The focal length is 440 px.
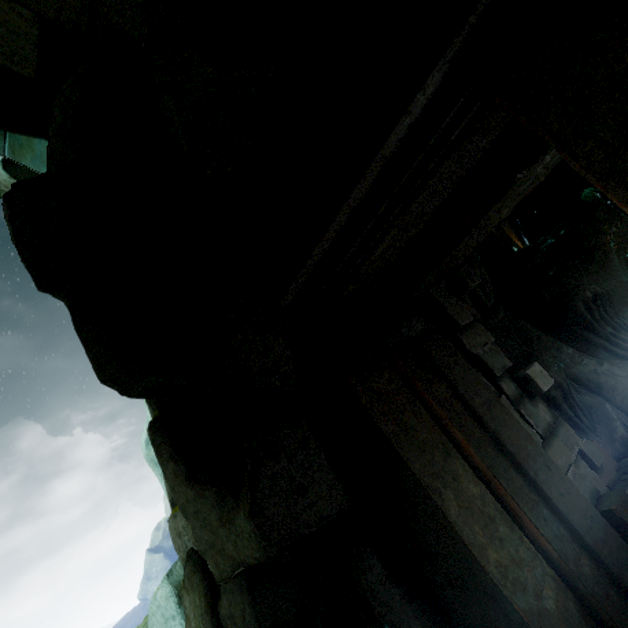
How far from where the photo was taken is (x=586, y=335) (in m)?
9.72

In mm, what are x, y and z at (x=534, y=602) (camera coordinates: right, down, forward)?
(1452, 1896, 3046)

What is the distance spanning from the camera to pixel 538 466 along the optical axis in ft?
14.1

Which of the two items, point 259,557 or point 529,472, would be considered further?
point 529,472

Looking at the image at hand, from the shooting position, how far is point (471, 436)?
419 centimetres

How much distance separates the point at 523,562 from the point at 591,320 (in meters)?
8.09

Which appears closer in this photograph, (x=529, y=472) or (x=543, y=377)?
(x=529, y=472)

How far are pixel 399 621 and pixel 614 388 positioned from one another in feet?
21.6

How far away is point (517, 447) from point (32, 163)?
643 cm

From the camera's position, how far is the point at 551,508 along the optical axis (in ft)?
13.5

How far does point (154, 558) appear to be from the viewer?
68.2 meters

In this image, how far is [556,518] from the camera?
405cm

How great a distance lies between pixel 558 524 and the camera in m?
4.02

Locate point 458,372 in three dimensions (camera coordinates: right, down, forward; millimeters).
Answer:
(1503, 592, 4641)

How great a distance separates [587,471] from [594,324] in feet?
18.2

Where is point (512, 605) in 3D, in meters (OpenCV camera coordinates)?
(1.27, 1.87, 2.97)

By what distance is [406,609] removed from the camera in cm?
348

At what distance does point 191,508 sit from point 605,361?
8.20 metres

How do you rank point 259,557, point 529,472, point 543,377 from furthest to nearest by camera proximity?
1. point 543,377
2. point 529,472
3. point 259,557

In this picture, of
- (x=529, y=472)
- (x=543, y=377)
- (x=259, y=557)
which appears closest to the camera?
(x=259, y=557)

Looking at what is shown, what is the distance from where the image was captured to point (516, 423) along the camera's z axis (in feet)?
15.0

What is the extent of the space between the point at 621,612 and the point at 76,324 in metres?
5.08
